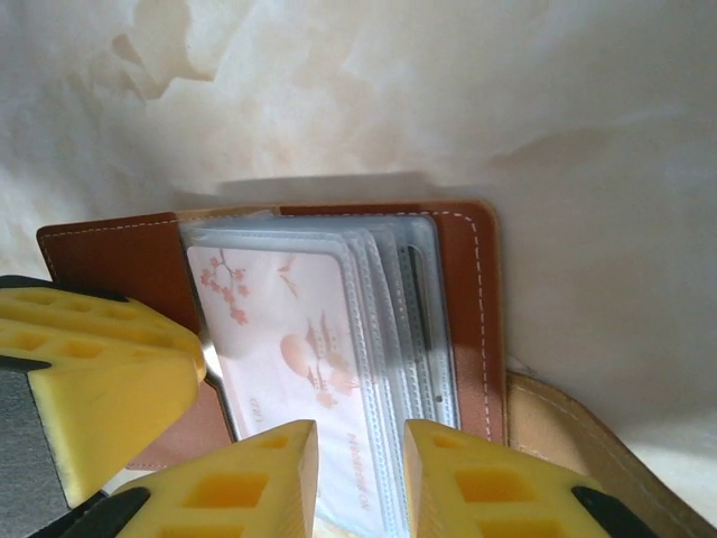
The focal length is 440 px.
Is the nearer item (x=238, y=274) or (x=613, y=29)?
(x=613, y=29)

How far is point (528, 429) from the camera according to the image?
0.099m

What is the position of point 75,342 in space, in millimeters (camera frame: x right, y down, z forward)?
(-75, 18, 115)

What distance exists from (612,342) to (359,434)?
0.208 feet

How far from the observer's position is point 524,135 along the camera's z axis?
0.082 m

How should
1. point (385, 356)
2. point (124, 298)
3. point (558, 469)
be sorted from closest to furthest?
point (558, 469) < point (385, 356) < point (124, 298)

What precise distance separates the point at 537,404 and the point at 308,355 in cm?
5.5

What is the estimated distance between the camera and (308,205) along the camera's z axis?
0.379 feet

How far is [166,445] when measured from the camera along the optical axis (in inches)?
6.89

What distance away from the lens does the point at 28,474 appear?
99 millimetres

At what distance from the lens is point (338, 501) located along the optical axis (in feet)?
0.423

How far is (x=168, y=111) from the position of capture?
0.445 ft

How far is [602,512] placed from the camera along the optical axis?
0.057 metres

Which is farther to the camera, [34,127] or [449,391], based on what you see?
[34,127]

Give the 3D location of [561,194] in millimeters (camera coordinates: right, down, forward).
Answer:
(38, -15, 82)

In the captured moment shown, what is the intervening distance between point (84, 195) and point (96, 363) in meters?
0.109

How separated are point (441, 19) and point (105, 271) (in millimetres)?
132

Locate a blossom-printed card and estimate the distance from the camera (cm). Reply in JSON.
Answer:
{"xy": [291, 336], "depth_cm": 11.3}
